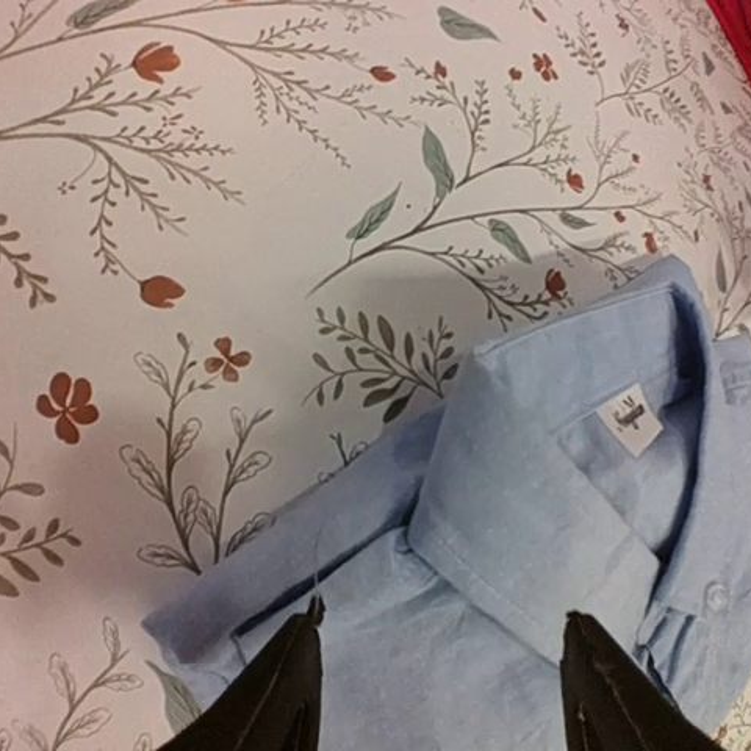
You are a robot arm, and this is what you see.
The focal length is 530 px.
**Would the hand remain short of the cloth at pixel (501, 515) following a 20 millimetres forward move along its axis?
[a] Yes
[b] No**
a

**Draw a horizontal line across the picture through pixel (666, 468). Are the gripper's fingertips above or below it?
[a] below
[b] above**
a

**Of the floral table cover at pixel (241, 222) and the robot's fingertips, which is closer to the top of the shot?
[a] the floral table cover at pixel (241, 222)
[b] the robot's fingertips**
a

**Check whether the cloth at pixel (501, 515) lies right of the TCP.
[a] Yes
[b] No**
a

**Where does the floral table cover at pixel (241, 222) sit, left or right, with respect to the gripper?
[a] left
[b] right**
a

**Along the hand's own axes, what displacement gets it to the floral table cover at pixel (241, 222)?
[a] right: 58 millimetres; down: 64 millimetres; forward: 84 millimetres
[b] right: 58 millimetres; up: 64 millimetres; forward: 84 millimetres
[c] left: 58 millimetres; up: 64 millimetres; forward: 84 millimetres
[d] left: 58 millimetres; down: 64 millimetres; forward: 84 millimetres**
c

